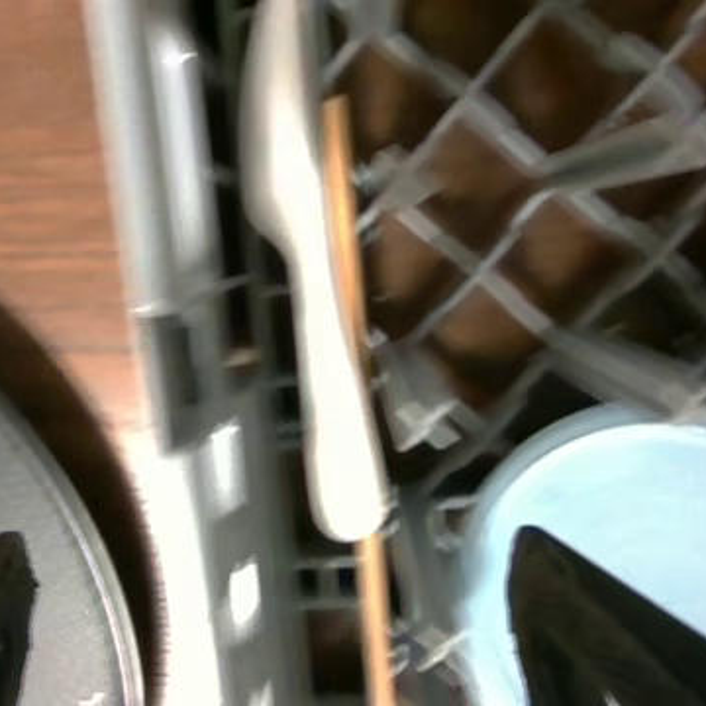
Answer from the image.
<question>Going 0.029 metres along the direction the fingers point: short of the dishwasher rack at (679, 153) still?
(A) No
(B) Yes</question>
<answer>B</answer>
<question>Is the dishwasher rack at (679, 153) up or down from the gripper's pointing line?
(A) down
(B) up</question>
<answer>B</answer>
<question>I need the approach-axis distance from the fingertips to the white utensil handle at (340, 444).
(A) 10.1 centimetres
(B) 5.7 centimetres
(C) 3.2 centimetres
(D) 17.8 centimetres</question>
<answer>A</answer>
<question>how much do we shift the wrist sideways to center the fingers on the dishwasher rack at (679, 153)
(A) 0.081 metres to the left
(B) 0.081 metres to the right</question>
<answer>B</answer>
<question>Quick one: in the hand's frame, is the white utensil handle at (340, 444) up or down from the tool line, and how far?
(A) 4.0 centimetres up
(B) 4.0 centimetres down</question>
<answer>B</answer>
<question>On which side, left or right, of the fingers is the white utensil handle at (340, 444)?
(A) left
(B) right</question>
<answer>B</answer>
